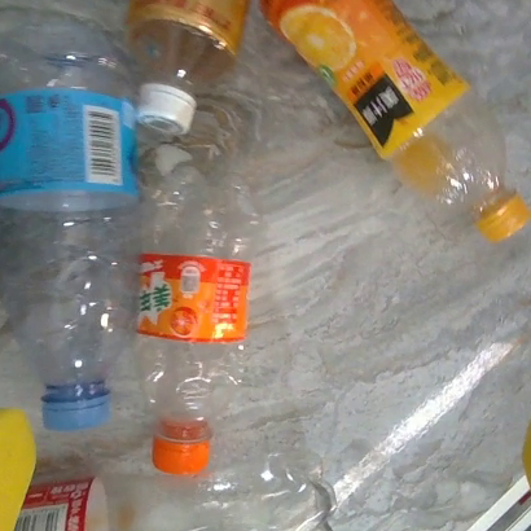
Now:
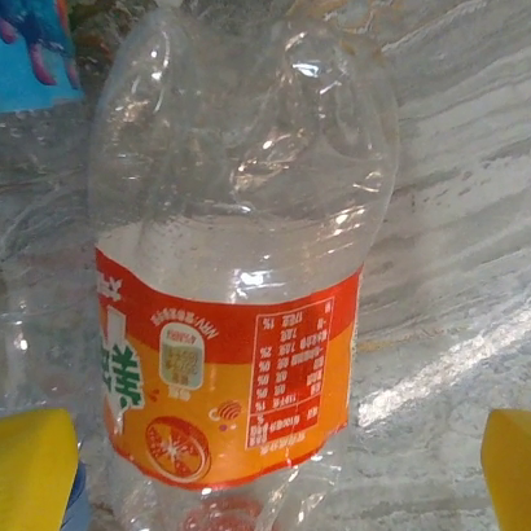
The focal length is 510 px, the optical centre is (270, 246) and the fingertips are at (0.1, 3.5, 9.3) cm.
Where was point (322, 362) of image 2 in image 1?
[238, 293]
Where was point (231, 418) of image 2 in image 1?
[206, 307]
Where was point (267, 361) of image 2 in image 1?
[220, 284]
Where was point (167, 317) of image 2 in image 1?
[186, 264]
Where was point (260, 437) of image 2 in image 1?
[216, 319]
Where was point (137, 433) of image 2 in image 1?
[166, 320]
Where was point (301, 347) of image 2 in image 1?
[232, 282]
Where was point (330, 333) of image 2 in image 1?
[241, 282]
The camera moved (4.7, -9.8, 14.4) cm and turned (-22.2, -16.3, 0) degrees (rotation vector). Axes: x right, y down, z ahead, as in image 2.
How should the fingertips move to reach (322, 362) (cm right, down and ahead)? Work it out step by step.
Match in image 1: (238, 293)
Lens distortion: small
Without the rotation = (238, 293) rotated by (22.2, 16.3, 0) degrees = (389, 88)
Shift in y = 88 - 362 = -274 px
Pixels from centre = 88 - 246 = -158 px
Depth = (focal length * move down - pixels from centre * move ahead) / shift = (510 * (-9.8) - (-158) * 14.4) / (-274) = (-4998 - (-2275.2)) / (-274) = -2722.8 / (-274) = 9.9 cm
Right of the camera = (x - centre x) * depth / focal length = (322 - 270) * 9.9 / 510 = 1.0 cm
Down from the camera = (y - centre y) * depth / focal length = (362 - 246) * 9.9 / 510 = 2.3 cm
Offset = (right, down, depth) - fingertips = (1.0, 2.3, 9.9) - (0.1, 3.5, 9.3) = (0.9, -1.2, 0.6) cm
Between the fingers? maybe
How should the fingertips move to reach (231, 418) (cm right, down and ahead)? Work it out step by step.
Match in image 1: (206, 307)
Lens distortion: small
Without the rotation = (206, 307) rotated by (22.2, 16.3, 0) degrees = (354, 104)
Shift in y = 104 - 418 = -314 px
Pixels from centre = 104 - 246 = -142 px
Depth = (focal length * move down - pixels from centre * move ahead) / shift = (510 * (-9.8) - (-142) * 14.4) / (-314) = (-4998 - (-2044.8)) / (-314) = -2953.2 / (-314) = 9.4 cm
Right of the camera = (x - centre x) * depth / focal length = (231 - 270) * 9.4 / 510 = -0.7 cm
Down from the camera = (y - centre y) * depth / focal length = (418 - 246) * 9.4 / 510 = 3.2 cm
Offset = (right, down, depth) - fingertips = (-0.7, 3.2, 9.4) - (0.1, 3.5, 9.3) = (-0.8, -0.3, 0.1) cm
Between the fingers? yes
